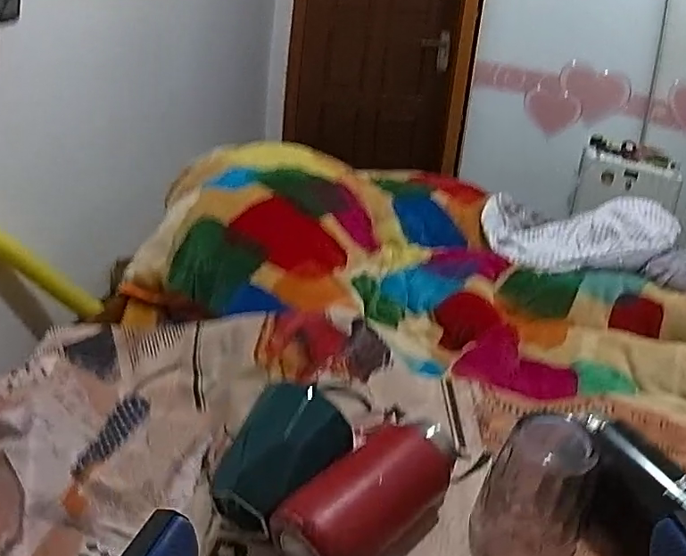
Prompt: Depth reading at point (565, 184)?
a. 1.04m
b. 2.05m
Response: b

Prompt: Can you tell how far point (658, 286) is from the camera?
a. 1.54m
b. 0.78m
Response: b

Prompt: what depth is point (132, 450) at
a. 0.52m
b. 0.95m
c. 3.11m
d. 1.72m
Response: a

Prompt: Tell me if point (325, 53) is farther away than point (465, 7).
a. No
b. Yes
Response: b

Prompt: Is the distance from the camera to point (209, 85) smaller than the distance from the camera to point (20, 448)?
a. Yes
b. No
Response: b

